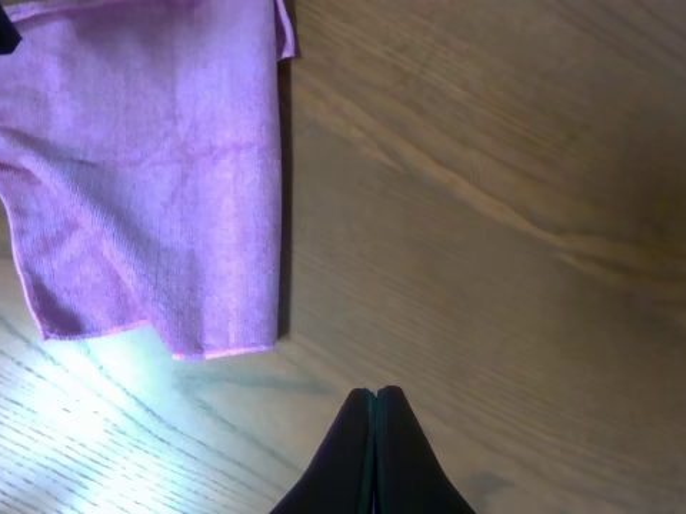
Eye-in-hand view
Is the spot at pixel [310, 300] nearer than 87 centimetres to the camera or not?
Yes.
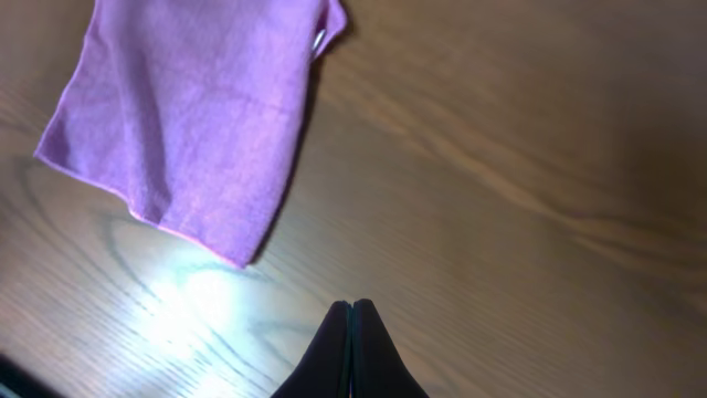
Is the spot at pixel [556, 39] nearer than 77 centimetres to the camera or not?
Yes.
